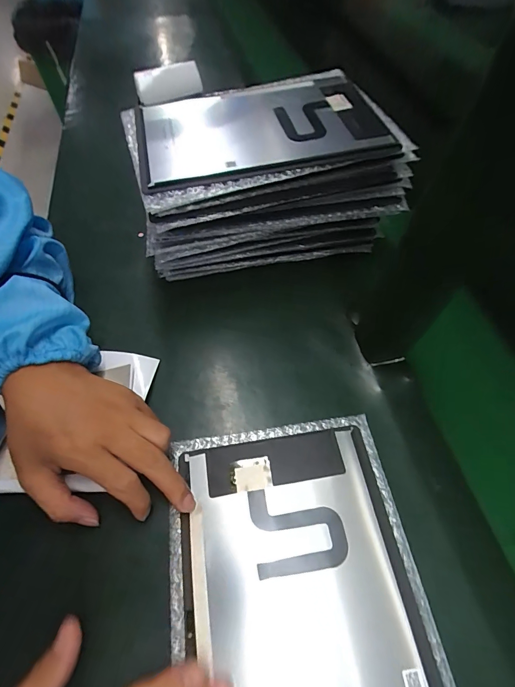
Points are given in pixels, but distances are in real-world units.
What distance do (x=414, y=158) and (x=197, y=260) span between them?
257mm

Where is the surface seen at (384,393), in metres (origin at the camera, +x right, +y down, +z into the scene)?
(0.123, 0.049, 0.342)

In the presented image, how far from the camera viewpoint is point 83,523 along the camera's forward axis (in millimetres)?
271

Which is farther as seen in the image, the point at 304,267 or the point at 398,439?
the point at 304,267

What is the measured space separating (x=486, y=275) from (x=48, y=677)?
906 millimetres

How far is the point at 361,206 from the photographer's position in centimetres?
37.6

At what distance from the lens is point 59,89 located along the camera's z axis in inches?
54.08

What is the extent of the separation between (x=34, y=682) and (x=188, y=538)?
11.4 centimetres

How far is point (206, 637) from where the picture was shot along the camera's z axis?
0.237 m

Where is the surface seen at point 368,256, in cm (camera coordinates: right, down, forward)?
(14.4, -11.2, 45.5)

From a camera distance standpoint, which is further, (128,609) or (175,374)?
(175,374)

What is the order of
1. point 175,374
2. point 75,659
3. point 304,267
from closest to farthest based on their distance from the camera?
point 75,659, point 175,374, point 304,267

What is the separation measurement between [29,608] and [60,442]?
0.437ft

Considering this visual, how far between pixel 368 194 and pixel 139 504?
0.367 m

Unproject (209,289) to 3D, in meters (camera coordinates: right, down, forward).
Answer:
(-0.057, -0.065, 0.423)

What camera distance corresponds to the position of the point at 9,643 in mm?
252

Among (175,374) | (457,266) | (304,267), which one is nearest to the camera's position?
(175,374)

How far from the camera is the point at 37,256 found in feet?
1.127

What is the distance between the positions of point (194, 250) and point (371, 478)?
28.4 centimetres

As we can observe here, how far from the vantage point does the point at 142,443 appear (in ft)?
0.885

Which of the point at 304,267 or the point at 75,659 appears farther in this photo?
the point at 304,267

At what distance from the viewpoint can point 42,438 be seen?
254 mm

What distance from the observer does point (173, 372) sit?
1.169 feet
